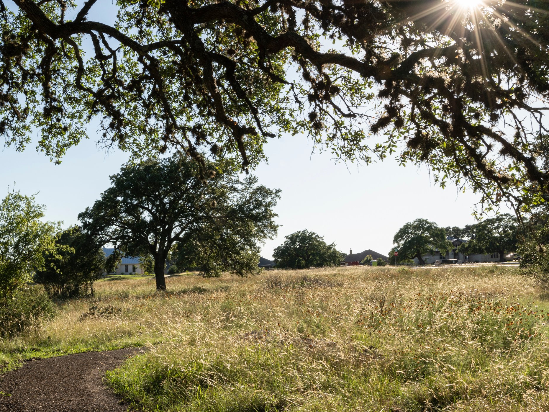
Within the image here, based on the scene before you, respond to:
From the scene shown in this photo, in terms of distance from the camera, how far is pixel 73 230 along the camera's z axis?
17.1 meters

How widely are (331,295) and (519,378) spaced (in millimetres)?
7664

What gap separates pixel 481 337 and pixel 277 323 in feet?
11.6

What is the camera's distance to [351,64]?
5.42 m

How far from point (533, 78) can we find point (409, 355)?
3.59 metres

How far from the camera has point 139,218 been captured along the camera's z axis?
28.3 meters

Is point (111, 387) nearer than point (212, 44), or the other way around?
point (111, 387)

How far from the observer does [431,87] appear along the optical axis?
17.2 feet

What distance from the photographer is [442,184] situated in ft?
25.4

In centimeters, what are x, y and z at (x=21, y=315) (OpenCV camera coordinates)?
(-799, 343, 1216)

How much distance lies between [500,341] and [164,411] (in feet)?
16.9

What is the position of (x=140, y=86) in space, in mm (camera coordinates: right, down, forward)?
(-2501, -2153, 7975)

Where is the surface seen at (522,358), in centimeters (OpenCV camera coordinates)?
(294, 196, 627)

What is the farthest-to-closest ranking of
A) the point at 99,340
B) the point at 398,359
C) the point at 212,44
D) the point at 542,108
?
the point at 99,340, the point at 212,44, the point at 398,359, the point at 542,108

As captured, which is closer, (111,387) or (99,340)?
(111,387)

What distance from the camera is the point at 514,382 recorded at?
542cm

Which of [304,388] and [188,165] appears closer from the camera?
[304,388]

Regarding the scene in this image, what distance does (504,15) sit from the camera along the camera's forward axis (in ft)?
15.1

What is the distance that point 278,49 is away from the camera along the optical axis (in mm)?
5618

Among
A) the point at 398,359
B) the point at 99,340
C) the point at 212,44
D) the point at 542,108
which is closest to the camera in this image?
the point at 542,108

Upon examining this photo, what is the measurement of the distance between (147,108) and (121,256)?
75.5ft

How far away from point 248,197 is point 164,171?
19.2ft

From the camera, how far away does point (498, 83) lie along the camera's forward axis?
5.17 meters
